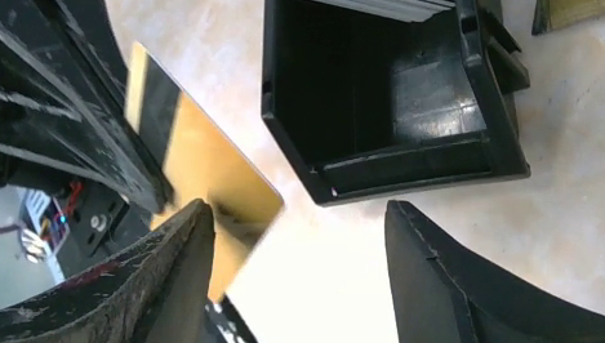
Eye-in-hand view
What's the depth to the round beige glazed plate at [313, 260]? This photo doesn't show any round beige glazed plate.
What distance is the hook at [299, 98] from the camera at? I'd need a view that shows the hook, and this one doesn't.
